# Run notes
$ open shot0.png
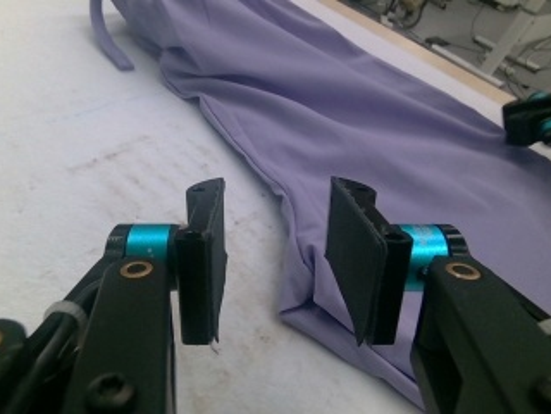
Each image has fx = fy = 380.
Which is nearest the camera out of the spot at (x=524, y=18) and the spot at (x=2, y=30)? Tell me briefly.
The nearer one is the spot at (x=2, y=30).
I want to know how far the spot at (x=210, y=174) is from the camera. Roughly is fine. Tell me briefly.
Somewhere near 8 inches.
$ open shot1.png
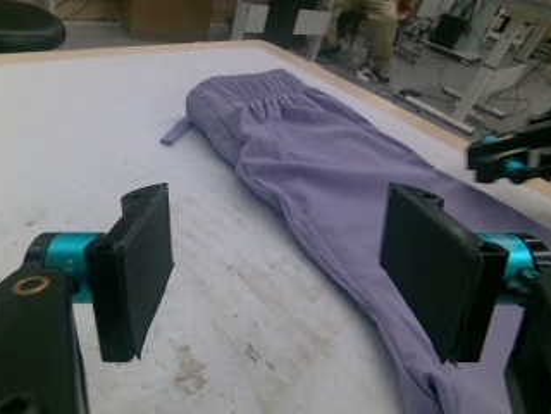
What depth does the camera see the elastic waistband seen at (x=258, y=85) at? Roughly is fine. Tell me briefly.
About 12 inches.
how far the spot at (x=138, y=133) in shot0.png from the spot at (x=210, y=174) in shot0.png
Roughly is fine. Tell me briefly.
About 2 inches.
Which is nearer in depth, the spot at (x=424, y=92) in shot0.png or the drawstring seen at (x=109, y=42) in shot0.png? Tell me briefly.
The drawstring seen at (x=109, y=42) in shot0.png, it seems.
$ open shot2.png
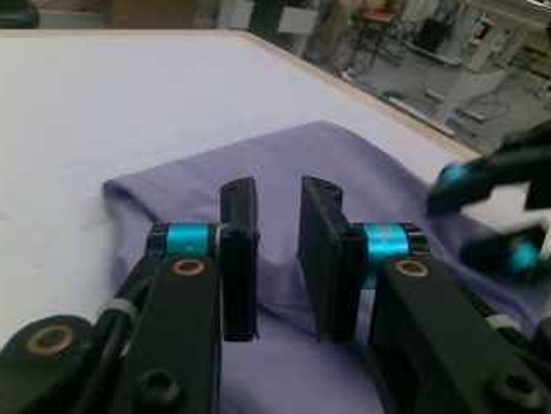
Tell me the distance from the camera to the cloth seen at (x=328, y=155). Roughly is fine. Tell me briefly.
11 inches from the camera.
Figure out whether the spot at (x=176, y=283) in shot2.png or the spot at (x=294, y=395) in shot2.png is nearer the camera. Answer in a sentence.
It looks like the spot at (x=176, y=283) in shot2.png is nearer.
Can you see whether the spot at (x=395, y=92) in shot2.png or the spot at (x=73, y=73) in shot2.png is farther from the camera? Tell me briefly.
The spot at (x=395, y=92) in shot2.png sits farther back.
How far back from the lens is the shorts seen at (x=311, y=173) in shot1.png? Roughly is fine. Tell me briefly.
11 inches from the camera.
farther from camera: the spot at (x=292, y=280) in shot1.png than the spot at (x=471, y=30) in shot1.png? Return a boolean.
False
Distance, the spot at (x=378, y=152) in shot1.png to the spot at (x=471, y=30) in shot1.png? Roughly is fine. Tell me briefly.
~182 inches
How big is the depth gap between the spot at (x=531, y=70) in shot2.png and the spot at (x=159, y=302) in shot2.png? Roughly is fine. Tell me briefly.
Roughly 150 inches.
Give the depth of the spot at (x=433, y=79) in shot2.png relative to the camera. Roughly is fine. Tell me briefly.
About 143 inches.
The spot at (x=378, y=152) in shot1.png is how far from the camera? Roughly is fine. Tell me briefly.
It's 14 inches away.
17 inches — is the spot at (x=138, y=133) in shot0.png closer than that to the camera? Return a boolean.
True
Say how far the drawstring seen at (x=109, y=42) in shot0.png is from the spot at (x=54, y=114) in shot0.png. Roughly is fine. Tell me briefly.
Estimated: 3 inches.
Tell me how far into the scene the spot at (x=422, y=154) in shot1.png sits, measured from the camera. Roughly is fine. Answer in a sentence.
The camera is 16 inches from the spot at (x=422, y=154) in shot1.png.
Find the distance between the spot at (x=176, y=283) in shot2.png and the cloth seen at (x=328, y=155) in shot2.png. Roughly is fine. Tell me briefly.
~9 inches
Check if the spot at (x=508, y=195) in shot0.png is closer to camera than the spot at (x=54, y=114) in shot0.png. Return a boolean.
False
